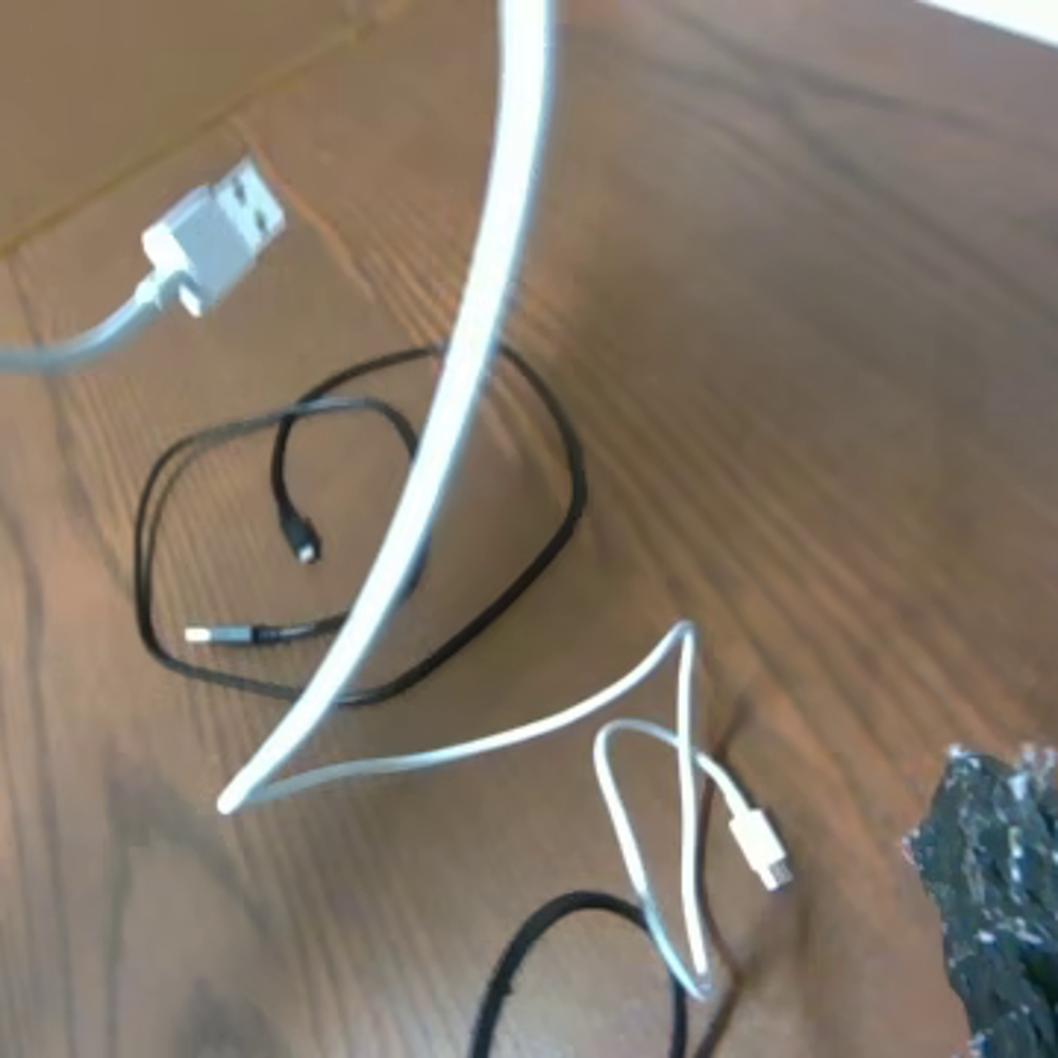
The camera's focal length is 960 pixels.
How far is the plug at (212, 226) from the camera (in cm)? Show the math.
Actual size ~ 1.4 cm
Edge pixels: (189, 197), (246, 269)
Size in pixels = sqrt((246 - 189)**2 + (269 - 197)**2) = 92 px
Depth = focal length * actual size / size in pixels = 960 * 1.4 / 92 = 14.6 cm
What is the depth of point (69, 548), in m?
0.499
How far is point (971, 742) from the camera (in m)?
0.303
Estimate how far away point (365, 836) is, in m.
0.353
